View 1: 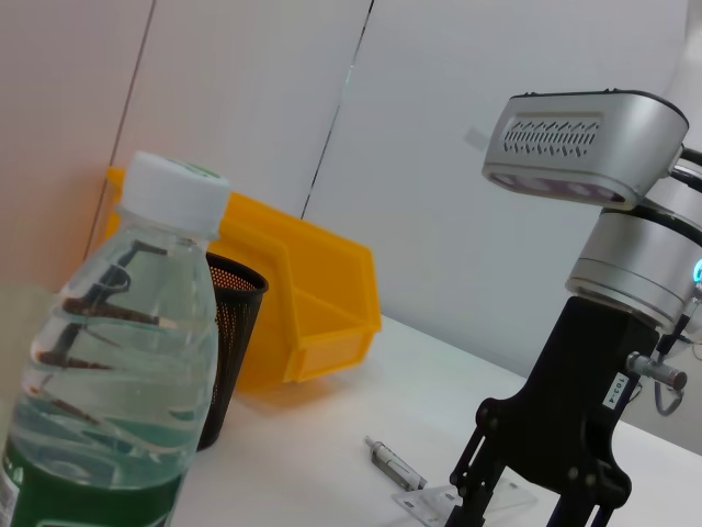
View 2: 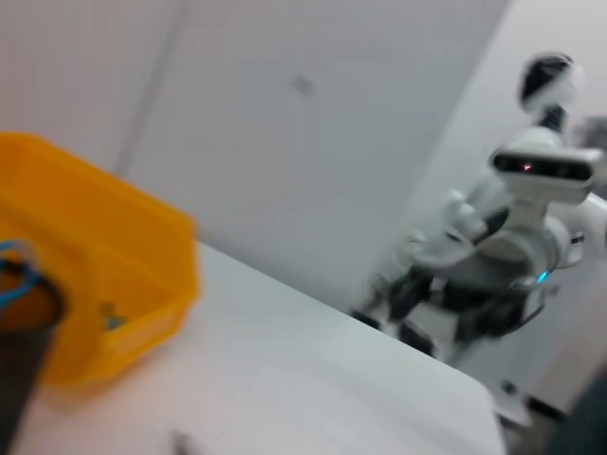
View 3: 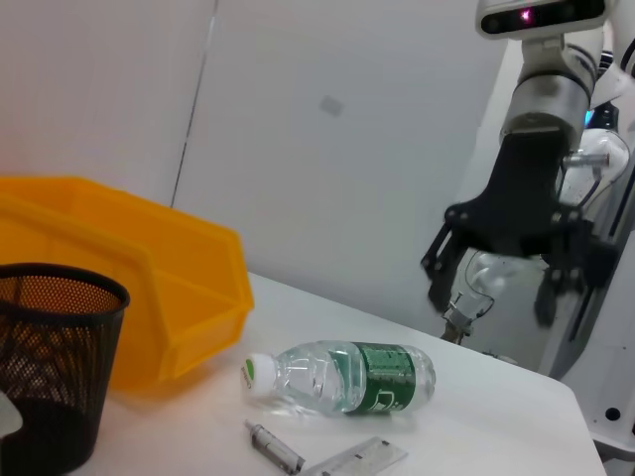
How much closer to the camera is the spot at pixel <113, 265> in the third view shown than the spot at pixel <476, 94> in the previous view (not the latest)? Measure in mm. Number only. 1997
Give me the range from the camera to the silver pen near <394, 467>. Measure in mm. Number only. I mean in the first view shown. 452
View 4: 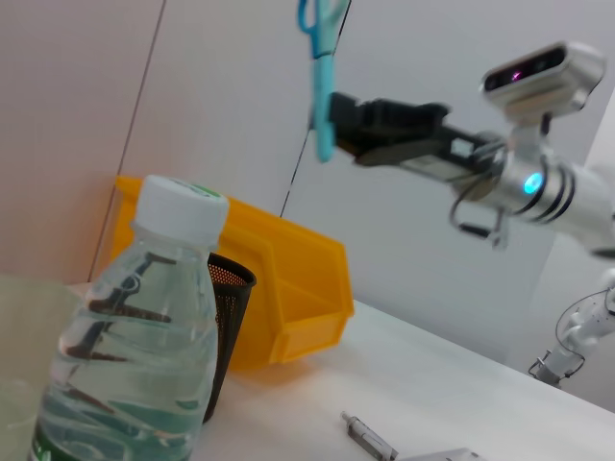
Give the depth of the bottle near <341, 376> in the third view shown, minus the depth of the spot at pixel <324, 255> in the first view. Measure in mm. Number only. -97
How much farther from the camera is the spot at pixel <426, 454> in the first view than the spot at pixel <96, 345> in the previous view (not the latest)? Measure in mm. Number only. 162
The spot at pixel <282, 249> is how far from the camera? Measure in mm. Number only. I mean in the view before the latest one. 893
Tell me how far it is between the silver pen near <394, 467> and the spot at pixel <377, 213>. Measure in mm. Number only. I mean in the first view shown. 521
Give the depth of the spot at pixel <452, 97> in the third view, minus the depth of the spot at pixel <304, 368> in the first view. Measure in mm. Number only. 332
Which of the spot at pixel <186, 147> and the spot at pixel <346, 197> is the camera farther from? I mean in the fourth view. spot at pixel <346, 197>
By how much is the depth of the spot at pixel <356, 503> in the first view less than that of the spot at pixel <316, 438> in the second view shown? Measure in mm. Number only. 85
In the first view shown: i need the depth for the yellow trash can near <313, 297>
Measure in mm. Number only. 597
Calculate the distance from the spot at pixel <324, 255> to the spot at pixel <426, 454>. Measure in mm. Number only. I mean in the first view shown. 195
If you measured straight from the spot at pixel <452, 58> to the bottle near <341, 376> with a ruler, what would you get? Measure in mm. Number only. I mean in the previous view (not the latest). 495
